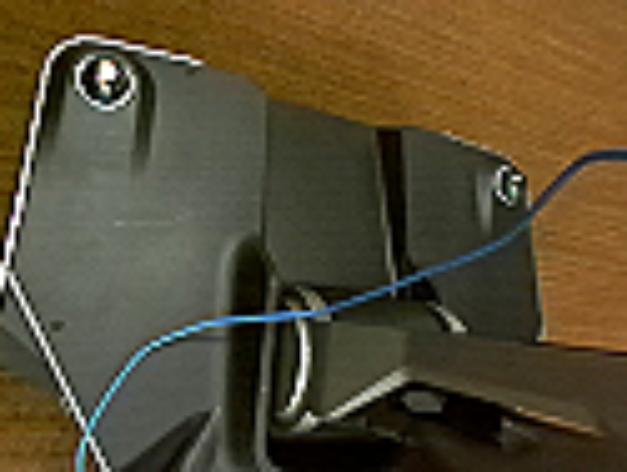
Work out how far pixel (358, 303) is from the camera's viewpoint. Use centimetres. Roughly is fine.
41
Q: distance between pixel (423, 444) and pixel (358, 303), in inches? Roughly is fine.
6
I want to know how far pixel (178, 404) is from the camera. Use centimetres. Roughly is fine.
39
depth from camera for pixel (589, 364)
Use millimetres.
210
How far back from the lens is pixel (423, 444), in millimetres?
270
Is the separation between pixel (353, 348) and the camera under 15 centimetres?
No.
